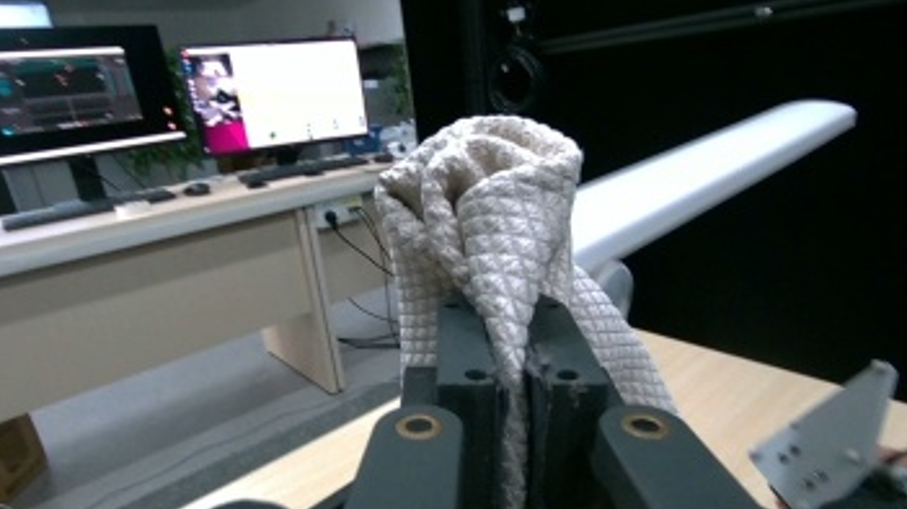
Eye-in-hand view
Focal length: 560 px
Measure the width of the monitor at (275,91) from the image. 35 cm wide.
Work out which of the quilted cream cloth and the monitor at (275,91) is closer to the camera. The closer one is the quilted cream cloth.
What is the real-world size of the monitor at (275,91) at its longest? That's around 59 cm.
